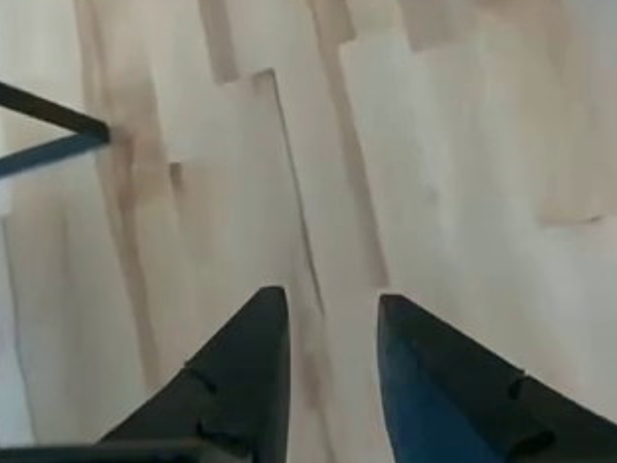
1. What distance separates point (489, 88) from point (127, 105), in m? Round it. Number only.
0.25
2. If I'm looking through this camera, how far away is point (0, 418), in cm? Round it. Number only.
45
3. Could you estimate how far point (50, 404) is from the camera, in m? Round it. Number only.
0.44
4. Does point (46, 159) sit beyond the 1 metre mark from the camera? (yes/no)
no
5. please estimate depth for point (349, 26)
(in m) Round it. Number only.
0.41
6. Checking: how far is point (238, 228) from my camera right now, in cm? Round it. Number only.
42
